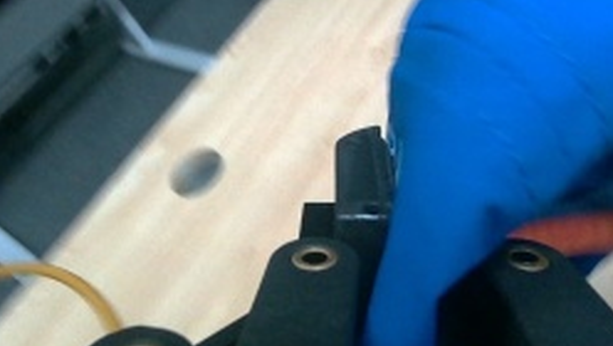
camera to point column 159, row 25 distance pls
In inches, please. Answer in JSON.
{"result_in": 77.5}
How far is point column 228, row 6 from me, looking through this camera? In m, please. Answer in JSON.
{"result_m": 1.849}
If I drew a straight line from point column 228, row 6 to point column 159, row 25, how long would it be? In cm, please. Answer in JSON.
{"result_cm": 29.5}
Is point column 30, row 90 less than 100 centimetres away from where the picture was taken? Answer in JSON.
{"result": false}
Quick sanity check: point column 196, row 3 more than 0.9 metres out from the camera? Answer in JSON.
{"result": true}
